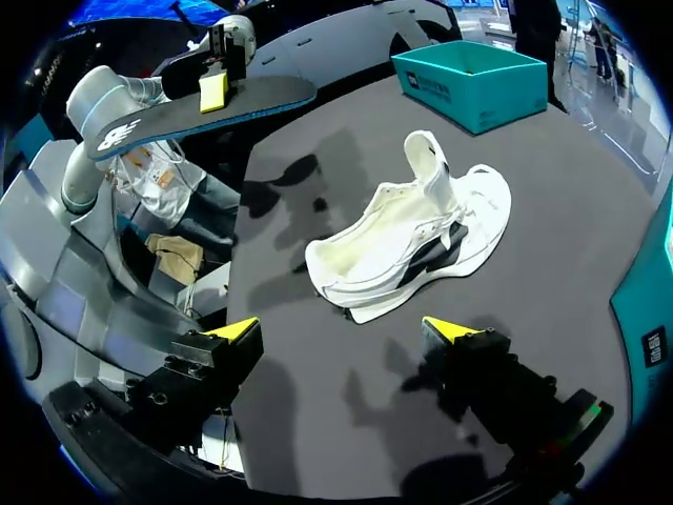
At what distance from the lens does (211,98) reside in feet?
0.443

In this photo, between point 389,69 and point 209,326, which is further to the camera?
point 389,69

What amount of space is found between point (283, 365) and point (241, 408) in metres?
0.124

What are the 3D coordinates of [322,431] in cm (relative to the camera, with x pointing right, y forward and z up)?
(-2.5, 21.2, -24.6)

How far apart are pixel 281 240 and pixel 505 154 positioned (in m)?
0.481

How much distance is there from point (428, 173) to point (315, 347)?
263 mm

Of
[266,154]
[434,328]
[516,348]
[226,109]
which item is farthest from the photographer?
[266,154]

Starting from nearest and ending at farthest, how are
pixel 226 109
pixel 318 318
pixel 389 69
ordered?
pixel 226 109
pixel 318 318
pixel 389 69

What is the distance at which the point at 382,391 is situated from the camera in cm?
22.0

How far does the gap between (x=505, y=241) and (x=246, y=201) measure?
62.6 centimetres

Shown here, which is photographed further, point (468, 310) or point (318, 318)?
point (318, 318)

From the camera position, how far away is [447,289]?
25.6cm

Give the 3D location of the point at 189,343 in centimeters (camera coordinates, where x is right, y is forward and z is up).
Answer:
(-5.6, 6.2, -3.7)

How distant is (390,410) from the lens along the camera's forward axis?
7.96 inches

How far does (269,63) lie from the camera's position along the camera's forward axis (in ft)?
5.555

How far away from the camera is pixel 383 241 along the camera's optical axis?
0.265 metres

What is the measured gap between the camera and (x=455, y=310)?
237 millimetres

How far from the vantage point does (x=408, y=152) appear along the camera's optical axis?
195 millimetres

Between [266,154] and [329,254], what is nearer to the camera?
[329,254]

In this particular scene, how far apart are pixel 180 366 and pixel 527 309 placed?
316mm

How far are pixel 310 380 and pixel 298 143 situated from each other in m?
0.668

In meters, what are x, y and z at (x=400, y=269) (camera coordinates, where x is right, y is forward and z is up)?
(0.057, 0.211, -0.026)

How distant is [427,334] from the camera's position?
4.17 inches
